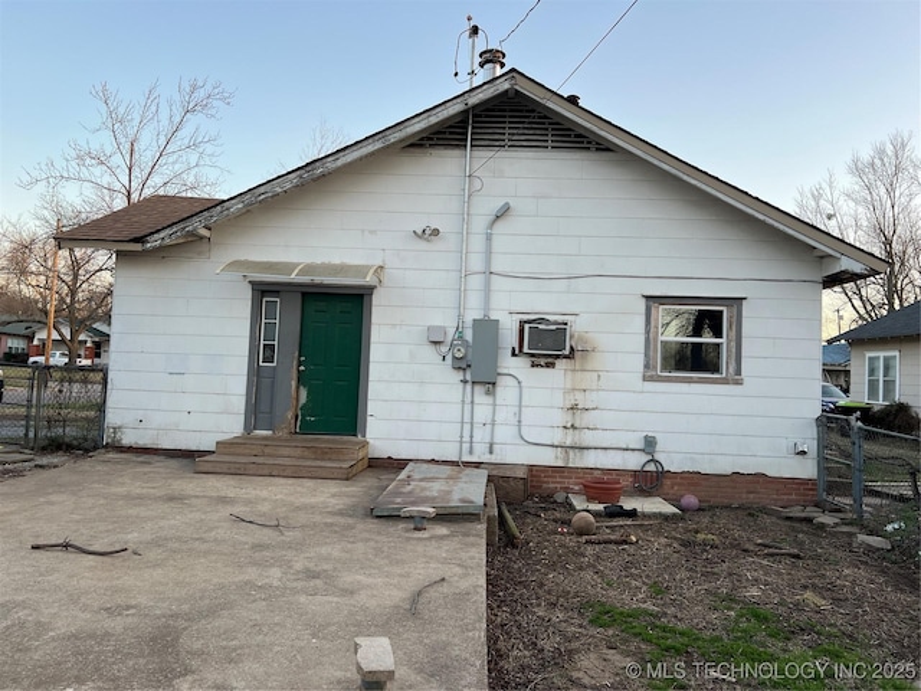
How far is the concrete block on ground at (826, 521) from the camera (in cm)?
696.9
